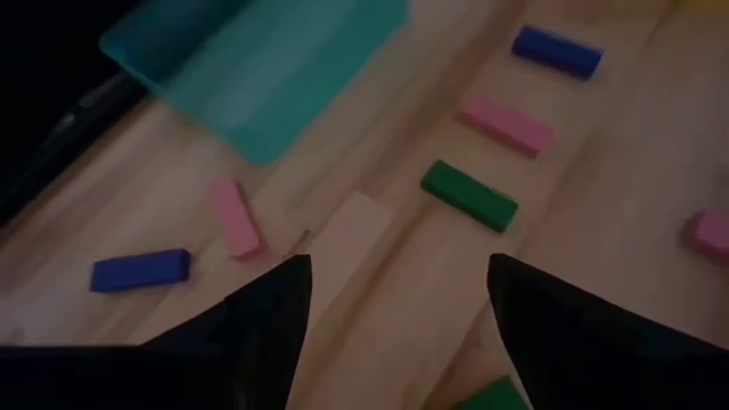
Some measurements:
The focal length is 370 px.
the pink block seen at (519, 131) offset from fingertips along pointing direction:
219 millimetres.
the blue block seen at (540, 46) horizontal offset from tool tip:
148 millimetres right.
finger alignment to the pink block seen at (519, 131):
118 millimetres right, 11 millimetres up.
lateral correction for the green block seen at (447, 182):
Right.
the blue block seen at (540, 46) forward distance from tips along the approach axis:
271 millimetres.
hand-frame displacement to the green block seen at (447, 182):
52 millimetres right, 24 millimetres down, 184 millimetres forward.
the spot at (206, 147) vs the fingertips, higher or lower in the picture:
Higher.
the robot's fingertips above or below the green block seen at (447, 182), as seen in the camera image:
Below.
